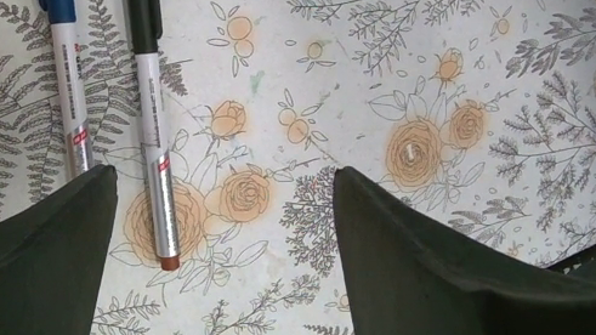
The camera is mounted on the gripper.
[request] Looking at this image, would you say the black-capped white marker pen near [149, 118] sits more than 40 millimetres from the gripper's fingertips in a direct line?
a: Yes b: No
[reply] a
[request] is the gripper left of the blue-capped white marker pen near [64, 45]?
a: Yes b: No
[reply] b
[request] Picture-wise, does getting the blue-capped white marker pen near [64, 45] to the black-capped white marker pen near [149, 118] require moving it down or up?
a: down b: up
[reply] a
